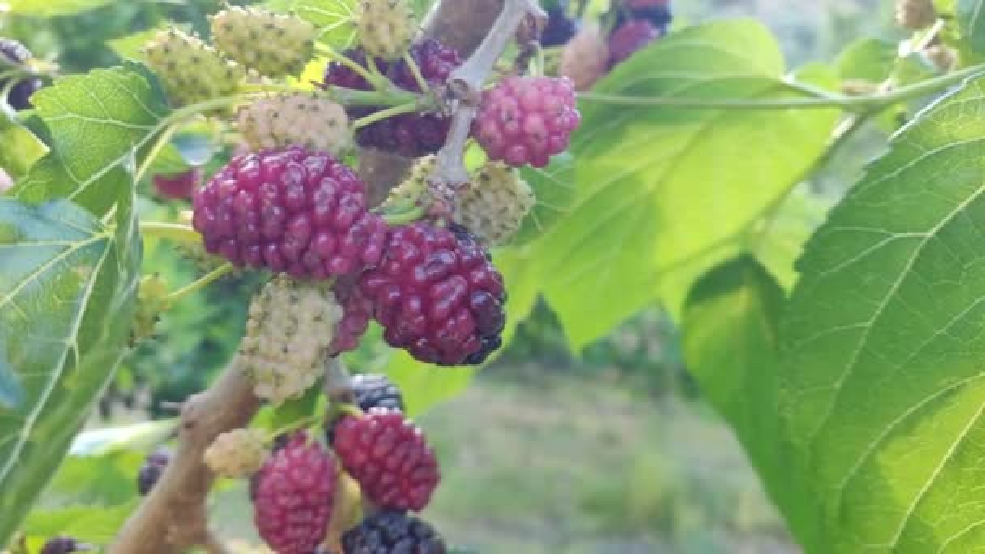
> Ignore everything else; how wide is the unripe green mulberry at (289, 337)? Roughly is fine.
1 cm.
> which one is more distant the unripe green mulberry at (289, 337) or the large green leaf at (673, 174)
The large green leaf.
